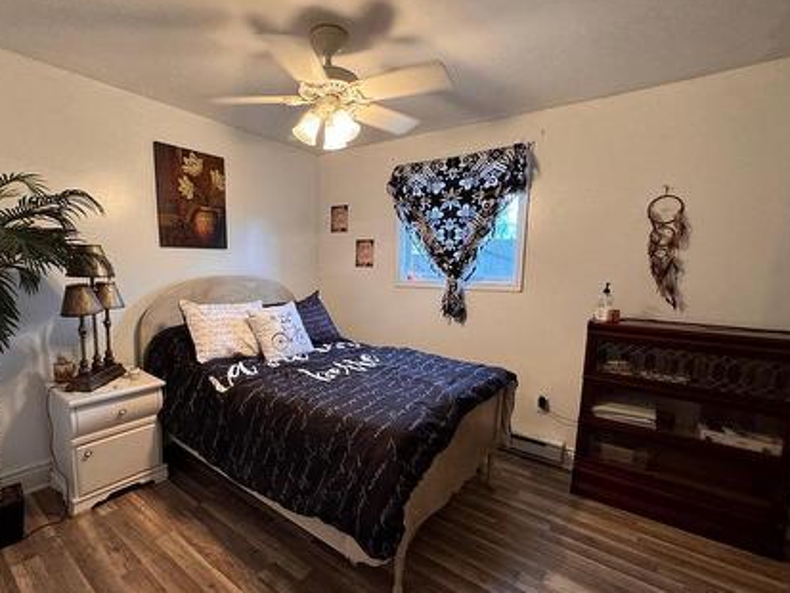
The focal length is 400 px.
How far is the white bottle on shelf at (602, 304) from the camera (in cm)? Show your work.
Edge pixels: (609, 282), (597, 321)
True size ~ 24.1 cm
Size in pixels = sqrt((609 - 597)**2 + (321 - 282)**2) = 41 px
Depth = focal length * true size / size in pixels = 400 * 24.1 / 41 = 235.1 cm
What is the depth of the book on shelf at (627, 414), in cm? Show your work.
Edge pixels: (592, 408), (656, 419)
True size ~ 37.1 cm
Size in pixels = sqrt((656 - 592)**2 + (419 - 408)**2) = 65 px
Depth = focal length * true size / size in pixels = 400 * 37.1 / 65 = 228.3 cm
